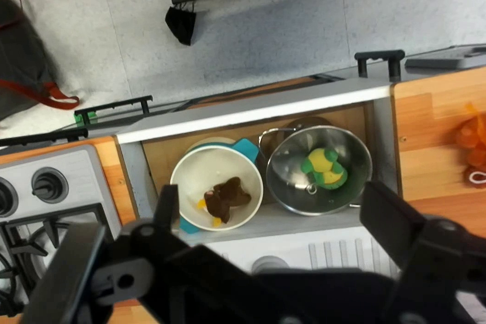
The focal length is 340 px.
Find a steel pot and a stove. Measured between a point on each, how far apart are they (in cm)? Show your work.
Steel pot: at (309, 200), depth ≈ 47.5 cm
Stove: at (4, 209), depth ≈ 45.5 cm
Gap in the image plane ≈ 41.6 cm
Depth gap = 47.5 − 45.5 = 2.0 cm
Straight-line distance = √(gap in the image plane² + depth gap²) = √(41.6² + 2.0²) = 41.6 cm
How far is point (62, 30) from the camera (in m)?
1.023
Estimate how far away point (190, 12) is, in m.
0.963
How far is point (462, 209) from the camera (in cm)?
40.9
